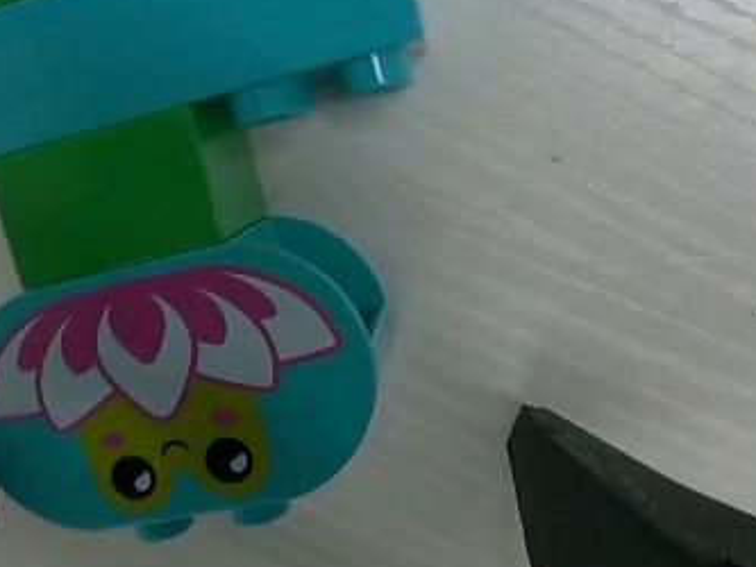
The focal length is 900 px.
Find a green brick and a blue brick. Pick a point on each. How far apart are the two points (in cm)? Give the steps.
Green brick: pixel (160, 184), depth ≈ 12.2 cm
Blue brick: pixel (282, 3), depth ≈ 11.3 cm
Gap across the image ≈ 2.7 cm
Depth gap = 12.2 - 11.3 = 0.9 cm
Straight-line distance = √(gap across the image² + depth gap²) = √(2.7² + 0.9²) = 2.8 cm
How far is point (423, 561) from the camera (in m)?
0.16
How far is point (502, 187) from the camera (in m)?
0.14
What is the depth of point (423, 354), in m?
0.15
